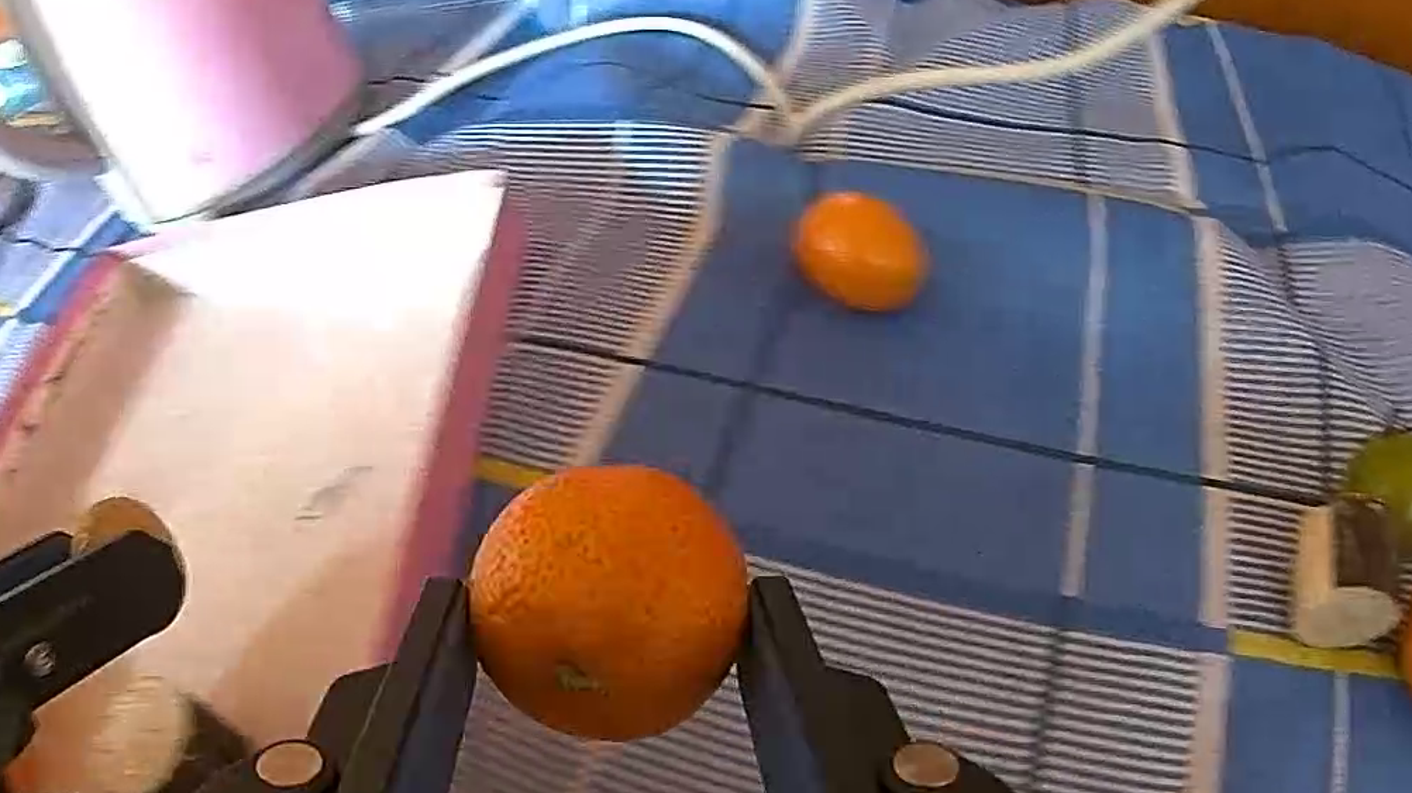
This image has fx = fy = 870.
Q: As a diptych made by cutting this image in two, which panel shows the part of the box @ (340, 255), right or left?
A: left
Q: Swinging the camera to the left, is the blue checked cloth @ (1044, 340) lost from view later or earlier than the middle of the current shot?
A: earlier
